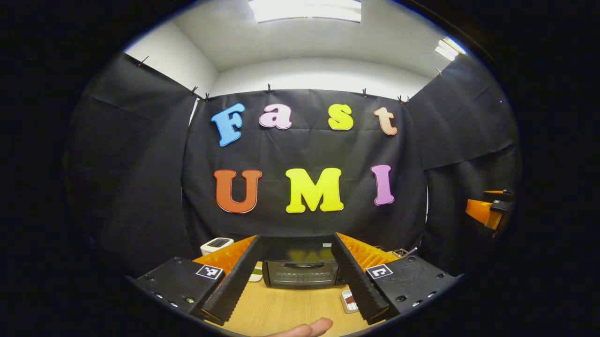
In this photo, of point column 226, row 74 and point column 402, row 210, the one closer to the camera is point column 402, row 210.
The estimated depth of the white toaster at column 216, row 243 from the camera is 24.1 inches.
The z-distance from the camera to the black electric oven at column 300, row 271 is 17.5 inches.
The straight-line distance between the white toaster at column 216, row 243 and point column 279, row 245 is 13.3 inches.
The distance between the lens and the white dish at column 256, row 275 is 20.7 inches.
